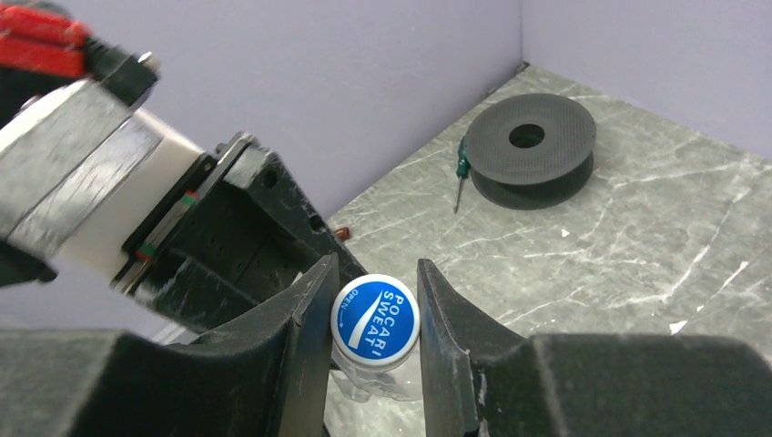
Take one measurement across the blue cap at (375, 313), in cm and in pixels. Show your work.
Real size ≈ 2.9 cm
Opposite edges: (375, 274), (375, 368)
Size in pixels = 368 − 274 = 94 px
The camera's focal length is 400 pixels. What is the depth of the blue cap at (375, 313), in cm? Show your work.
Depth = focal length × real size / size in pixels = 400 × 2.9 / 94 = 12.3 cm
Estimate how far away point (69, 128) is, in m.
0.10
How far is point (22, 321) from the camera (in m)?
0.56
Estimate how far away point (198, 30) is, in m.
0.49
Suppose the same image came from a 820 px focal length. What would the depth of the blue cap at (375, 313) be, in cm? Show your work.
Depth = focal length × real size / size in pixels = 820 × 2.9 / 94 = 25.3 cm
